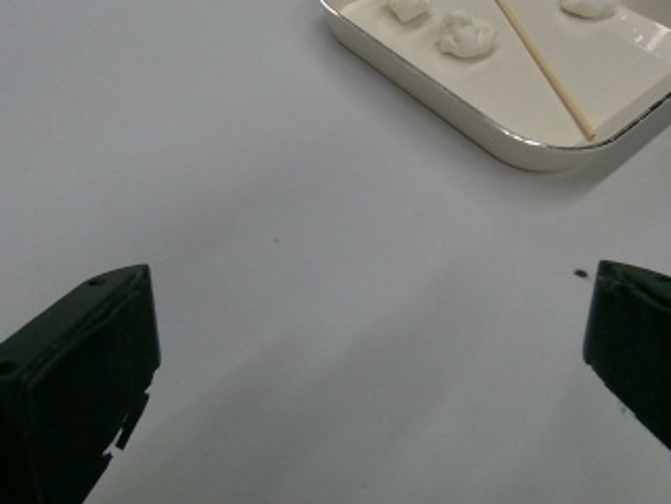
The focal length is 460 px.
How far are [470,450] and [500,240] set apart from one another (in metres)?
0.070

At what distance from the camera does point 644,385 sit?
7.7cm

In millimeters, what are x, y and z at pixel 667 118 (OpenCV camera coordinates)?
(140, -56, 194)

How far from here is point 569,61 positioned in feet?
0.687

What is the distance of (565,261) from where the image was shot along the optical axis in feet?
0.499

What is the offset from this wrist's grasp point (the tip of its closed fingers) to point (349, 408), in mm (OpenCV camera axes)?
(-3, 36, 10)

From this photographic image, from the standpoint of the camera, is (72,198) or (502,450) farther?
(72,198)

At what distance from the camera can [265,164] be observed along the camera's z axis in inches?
6.66

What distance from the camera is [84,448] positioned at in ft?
0.215

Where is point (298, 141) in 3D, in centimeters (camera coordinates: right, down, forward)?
(-1.4, -4.3, 17.7)

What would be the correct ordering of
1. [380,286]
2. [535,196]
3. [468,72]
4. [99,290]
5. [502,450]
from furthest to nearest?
[468,72] → [535,196] → [380,286] → [502,450] → [99,290]

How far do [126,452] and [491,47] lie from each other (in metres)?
0.217

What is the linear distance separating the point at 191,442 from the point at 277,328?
3.8 cm

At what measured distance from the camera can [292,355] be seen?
0.130 meters

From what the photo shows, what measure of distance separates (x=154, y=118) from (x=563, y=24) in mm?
200

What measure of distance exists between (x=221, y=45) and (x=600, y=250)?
180 millimetres

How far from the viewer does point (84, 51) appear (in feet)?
0.662

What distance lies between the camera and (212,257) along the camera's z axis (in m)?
0.146

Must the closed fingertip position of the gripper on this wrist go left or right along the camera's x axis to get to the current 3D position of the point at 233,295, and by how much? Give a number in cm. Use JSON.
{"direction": "left", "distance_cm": 3.8}

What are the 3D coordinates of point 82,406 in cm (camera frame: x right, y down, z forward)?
(-3.7, 2.3, 6.5)

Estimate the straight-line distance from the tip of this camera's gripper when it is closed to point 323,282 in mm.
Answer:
33

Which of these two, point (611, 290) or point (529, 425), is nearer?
point (611, 290)

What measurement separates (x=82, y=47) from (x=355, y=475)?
0.699 feet

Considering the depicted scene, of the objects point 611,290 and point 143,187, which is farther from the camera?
point 143,187

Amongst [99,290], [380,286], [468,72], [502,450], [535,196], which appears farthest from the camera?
[468,72]

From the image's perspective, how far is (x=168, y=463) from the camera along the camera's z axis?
113 millimetres

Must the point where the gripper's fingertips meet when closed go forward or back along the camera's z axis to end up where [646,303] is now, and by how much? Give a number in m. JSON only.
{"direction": "back", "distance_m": 0.037}
